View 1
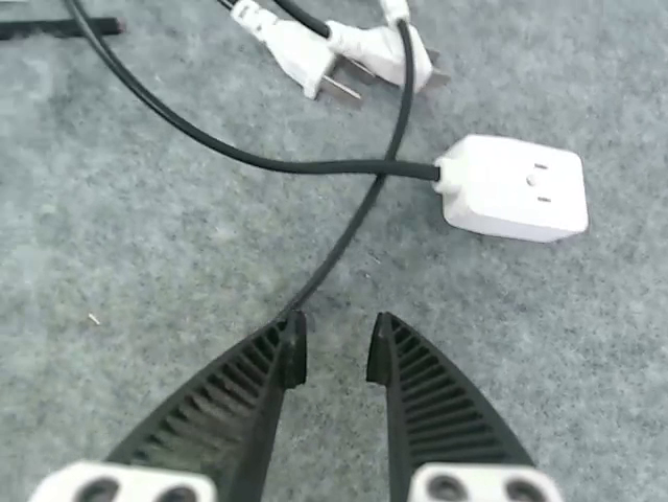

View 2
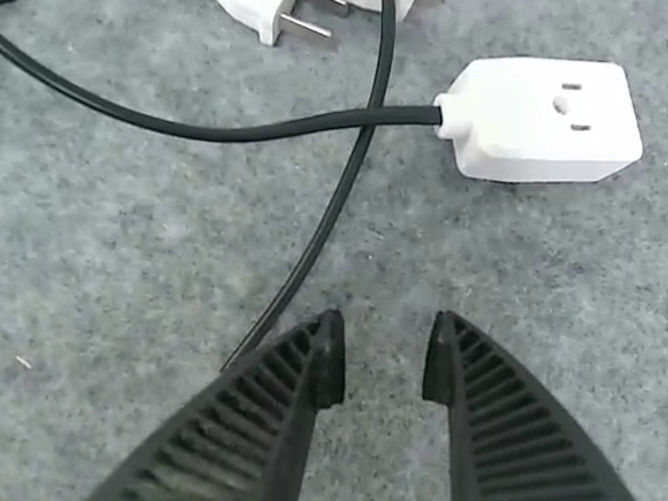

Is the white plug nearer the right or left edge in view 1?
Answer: right
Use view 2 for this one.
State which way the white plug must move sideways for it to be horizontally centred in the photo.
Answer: left
